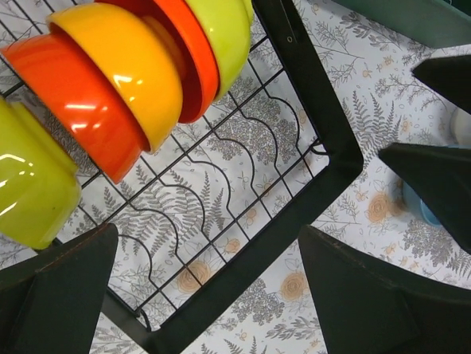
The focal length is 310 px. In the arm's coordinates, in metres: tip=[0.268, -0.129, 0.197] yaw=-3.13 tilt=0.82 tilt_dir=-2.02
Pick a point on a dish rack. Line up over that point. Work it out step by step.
Dish rack: pixel (194, 219)
Where the gripper would land: (132, 185)
Gap right in the image: about 0.065 m
Gap up in the image: about -0.042 m
Image right, in the arm's axes = (cos(yaw), sin(yaw)) = (cos(-3.13), sin(-3.13)) = (-1.000, -0.012)
Image up, in the arm's axes = (-sin(yaw), cos(yaw)) = (0.012, -1.000)
Move = gap right * image right + gap up * image up = 0.065 * (-1.000, -0.012) + (-0.042) * (0.012, -1.000) = (-0.066, 0.041) m
New position = tip + move = (0.268, -0.129) + (-0.066, 0.041) = (0.202, -0.088) m
Distance to move = sqrt((-0.066)^2 + 0.041^2) = 0.078 m
Lined up already (within 0.02 m)? 0.078 >= 0.02, so no
